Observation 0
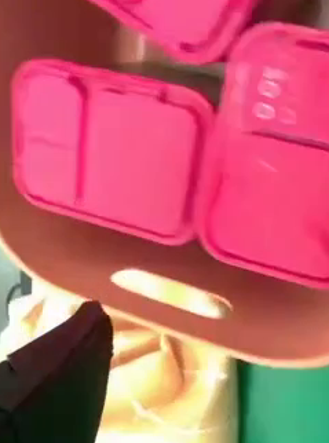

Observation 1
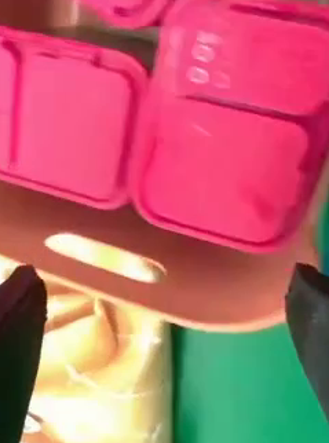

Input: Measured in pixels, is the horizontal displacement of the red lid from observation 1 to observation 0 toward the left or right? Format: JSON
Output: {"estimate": "right"}
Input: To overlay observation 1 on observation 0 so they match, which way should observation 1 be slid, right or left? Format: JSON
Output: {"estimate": "right"}
